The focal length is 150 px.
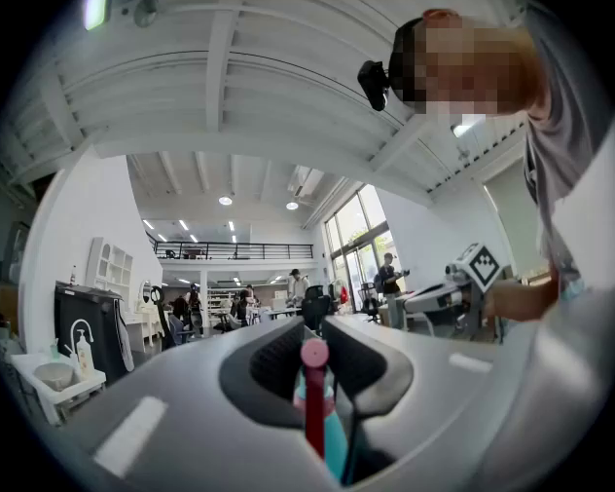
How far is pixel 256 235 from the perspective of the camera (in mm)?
7310

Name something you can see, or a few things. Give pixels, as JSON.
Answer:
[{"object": "bottle", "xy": [315, 404]}]

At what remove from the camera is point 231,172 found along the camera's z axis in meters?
5.671

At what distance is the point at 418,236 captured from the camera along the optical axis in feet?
9.707

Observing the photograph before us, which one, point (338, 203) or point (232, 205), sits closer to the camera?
point (338, 203)

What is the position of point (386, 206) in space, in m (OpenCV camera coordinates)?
(2.215, -1.118, 3.741)

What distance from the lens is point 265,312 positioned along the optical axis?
317.8cm

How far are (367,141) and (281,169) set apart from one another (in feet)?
15.971

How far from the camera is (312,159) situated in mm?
1435

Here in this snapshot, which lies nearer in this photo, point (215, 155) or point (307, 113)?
point (307, 113)

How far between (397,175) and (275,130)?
191.8 centimetres

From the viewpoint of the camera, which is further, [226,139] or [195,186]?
[195,186]

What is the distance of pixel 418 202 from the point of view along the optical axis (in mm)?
2475

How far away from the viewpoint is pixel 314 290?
190.3cm

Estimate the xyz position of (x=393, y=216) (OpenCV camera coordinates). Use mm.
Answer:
(2307, -783, 3571)

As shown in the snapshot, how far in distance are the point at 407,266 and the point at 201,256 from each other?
7810 millimetres

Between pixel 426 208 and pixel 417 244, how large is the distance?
84.0 cm

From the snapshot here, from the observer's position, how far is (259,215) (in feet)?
24.373
